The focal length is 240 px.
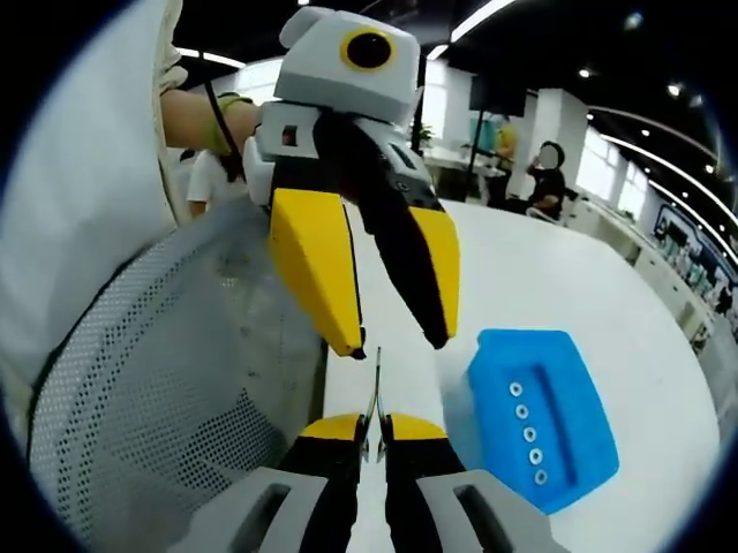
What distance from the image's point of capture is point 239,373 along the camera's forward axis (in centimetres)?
16.8

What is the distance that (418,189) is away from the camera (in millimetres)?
89

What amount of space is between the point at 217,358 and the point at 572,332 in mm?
440

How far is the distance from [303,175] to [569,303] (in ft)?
1.50

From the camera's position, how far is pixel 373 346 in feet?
0.81

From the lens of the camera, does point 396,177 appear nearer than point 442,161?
Yes

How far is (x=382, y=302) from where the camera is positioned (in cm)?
30.0

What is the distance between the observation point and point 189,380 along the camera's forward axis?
0.423 ft

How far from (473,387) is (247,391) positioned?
201mm

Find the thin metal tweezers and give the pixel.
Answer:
[375,393]

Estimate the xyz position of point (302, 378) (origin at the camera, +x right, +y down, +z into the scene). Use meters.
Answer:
(-0.066, 0.078, 0.217)

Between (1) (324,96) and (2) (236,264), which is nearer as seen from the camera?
(1) (324,96)

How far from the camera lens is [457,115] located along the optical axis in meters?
3.10

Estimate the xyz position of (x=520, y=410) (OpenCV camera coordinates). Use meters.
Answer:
(0.143, 0.111, 0.185)

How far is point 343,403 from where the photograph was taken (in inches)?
7.64

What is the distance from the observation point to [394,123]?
0.378 feet

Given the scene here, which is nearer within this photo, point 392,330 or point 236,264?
point 236,264

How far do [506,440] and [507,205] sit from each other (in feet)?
7.40
